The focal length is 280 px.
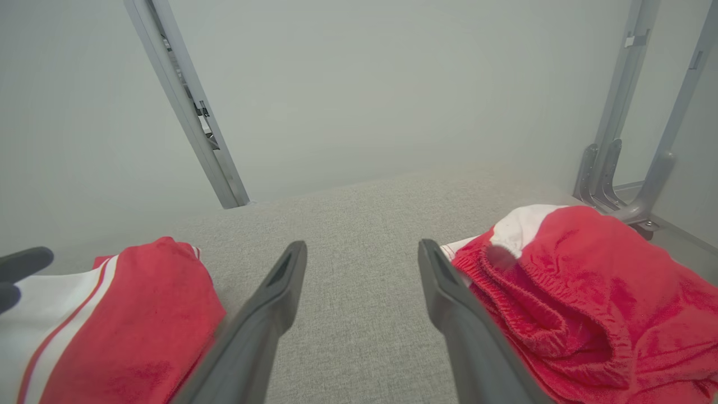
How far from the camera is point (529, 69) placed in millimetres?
641

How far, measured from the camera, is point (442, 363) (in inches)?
7.03

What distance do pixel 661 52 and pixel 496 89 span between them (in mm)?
385

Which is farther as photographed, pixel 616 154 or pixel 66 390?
pixel 616 154

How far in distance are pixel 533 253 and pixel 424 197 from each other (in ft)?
0.61

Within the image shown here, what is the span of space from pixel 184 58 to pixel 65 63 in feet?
0.79

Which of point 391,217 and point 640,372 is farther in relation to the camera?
point 391,217

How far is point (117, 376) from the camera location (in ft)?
0.45

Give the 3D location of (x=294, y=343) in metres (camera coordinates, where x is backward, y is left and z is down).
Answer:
(-0.205, 0.047, 0.104)

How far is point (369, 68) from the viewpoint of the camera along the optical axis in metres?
0.62

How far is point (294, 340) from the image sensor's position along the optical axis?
0.678ft

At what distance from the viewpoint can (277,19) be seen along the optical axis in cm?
55.5

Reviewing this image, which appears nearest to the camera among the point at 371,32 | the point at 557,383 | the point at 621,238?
the point at 557,383

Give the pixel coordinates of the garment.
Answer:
(140,315)

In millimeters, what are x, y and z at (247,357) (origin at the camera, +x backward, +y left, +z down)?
(-62, 25, 35)

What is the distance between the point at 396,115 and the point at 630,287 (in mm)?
578

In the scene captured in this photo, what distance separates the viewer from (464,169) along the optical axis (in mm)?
456

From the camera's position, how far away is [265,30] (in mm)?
562
